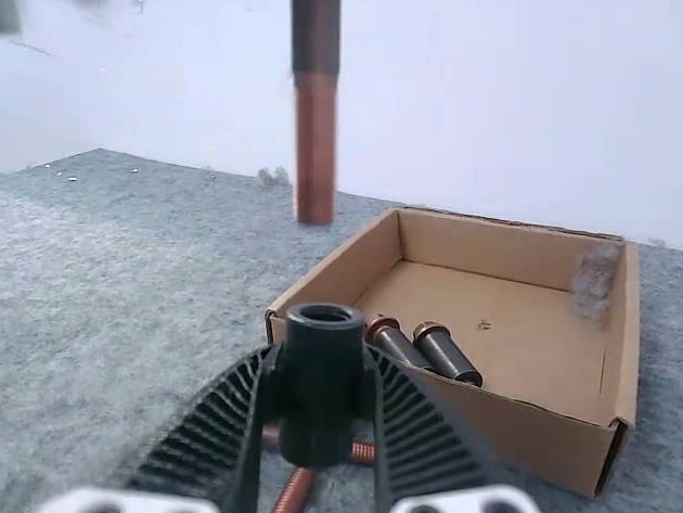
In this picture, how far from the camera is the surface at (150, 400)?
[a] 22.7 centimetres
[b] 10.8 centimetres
a

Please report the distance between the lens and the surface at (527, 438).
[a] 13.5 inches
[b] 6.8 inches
b

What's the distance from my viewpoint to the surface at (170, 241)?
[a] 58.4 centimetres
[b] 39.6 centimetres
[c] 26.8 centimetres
b

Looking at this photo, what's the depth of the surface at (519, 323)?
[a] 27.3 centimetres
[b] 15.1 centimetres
a

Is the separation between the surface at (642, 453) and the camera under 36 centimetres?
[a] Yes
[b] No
a

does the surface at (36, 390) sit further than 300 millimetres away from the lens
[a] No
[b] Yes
a

